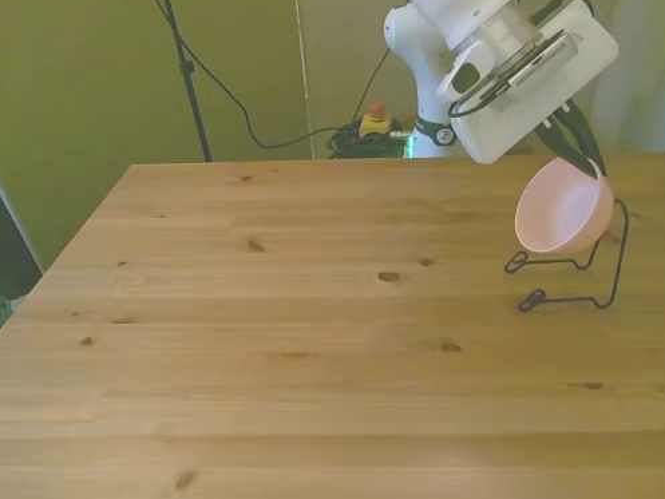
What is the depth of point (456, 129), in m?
0.591
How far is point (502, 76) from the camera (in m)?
0.581
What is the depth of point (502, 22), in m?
0.552
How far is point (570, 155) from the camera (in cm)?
60.2
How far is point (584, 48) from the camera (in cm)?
58.0
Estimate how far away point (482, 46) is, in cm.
55.9
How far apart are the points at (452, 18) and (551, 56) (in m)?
0.120
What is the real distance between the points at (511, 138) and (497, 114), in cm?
3.2
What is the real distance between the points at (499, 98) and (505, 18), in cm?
8.5
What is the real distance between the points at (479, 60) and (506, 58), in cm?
2.8
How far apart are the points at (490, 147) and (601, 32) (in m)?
0.171
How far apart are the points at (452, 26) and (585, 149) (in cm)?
20.4
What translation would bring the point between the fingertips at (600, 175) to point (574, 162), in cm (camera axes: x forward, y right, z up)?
-0.6, -3.2, 1.5
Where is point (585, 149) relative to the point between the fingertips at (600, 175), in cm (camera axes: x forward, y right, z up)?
-1.5, -2.3, 3.0
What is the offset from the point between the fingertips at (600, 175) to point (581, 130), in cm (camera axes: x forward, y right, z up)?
-1.8, -2.9, 5.1
